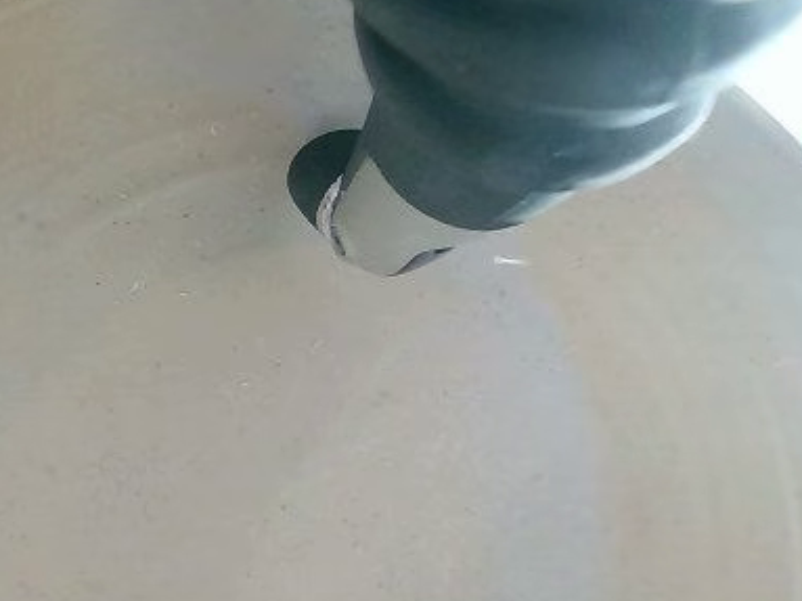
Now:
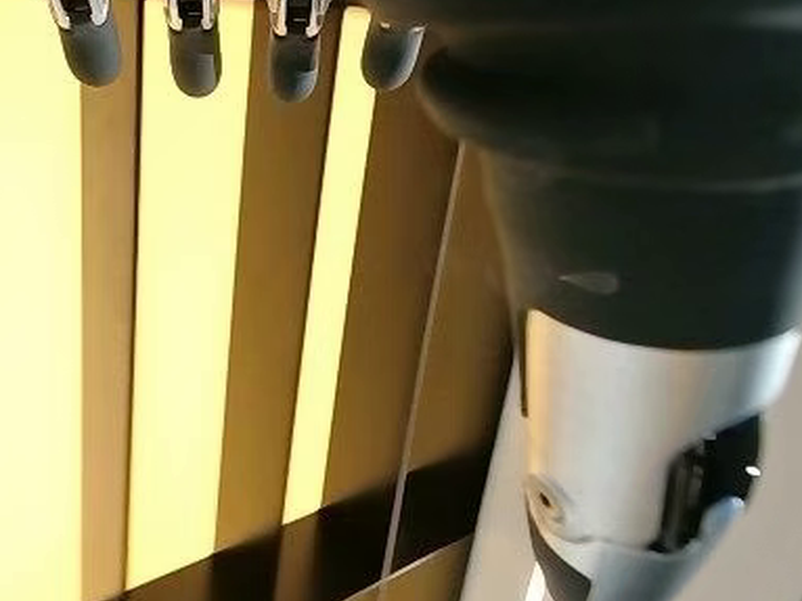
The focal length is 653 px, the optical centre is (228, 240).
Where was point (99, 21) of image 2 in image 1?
moved
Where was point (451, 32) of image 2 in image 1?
on the gripper
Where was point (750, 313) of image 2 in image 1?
on the gripper
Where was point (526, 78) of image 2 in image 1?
on the gripper
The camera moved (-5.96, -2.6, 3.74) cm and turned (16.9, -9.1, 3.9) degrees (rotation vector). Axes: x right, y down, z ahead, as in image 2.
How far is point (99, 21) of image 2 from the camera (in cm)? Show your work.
In image 1: it moved, so can't triangulate
Estimated depth ≈ 15.5 cm
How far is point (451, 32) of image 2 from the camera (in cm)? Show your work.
In image 1: it moves with the camera, so can't triangulate
Estimated depth ≈ 6.1 cm
